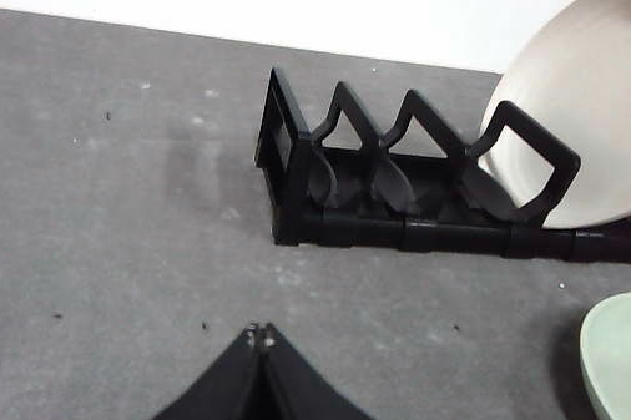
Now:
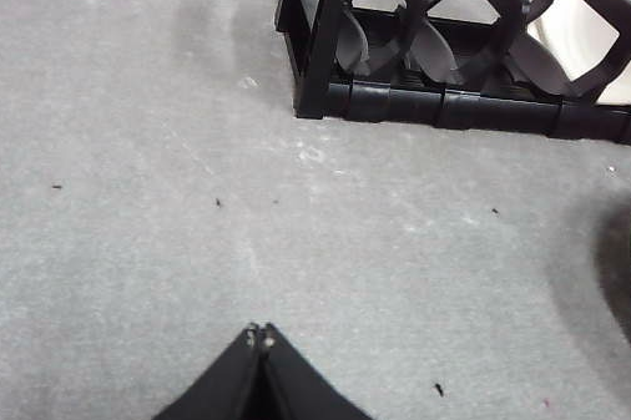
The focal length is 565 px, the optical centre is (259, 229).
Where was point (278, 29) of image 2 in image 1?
[258, 165]
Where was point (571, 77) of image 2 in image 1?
[519, 205]
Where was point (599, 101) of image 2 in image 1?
[544, 225]
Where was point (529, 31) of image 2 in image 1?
[479, 164]
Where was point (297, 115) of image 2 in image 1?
[276, 242]
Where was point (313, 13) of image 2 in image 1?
[287, 154]
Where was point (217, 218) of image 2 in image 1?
[203, 341]
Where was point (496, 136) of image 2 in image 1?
[456, 258]
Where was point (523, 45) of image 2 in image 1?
[474, 176]
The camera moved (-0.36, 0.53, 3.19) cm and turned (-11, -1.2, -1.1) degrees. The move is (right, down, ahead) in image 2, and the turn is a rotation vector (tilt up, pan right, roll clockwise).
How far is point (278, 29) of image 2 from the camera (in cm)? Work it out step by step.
Match in image 1: (258, 165)
Lens distortion: small
Corrected for the turn = (258, 165) rotated by (11, 1.2, 1.1) degrees = (272, 51)
Disparity in y = 51 - 29 = 22 px
Pixels from centre = 51 - 229 = -178 px
Depth = (focal length * move down - pixels from centre * move ahead) / disparity = (565 * 0.53 - (-178) * 3.19) / 22 = (299.45 - (-567.82)) / 22 = 867.27 / 22 = 39.4 cm
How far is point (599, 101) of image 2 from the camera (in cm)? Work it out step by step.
Match in image 1: (544, 225)
Lens distortion: small
Corrected for the turn = (544, 225) rotated by (11, 1.2, 1.1) degrees = (566, 120)
Disparity in x = 566 - 599 = -33 px
Pixels from centre = 566 - 259 = 307 px
Depth = (focal length * move right - pixels from centre * move ahead) / disparity = (565 * (-0.36) - 307 * 3.19) / (-33) = (-203.4 - 979.33) / (-33) = -1182.73 / (-33) = 35.8 cm
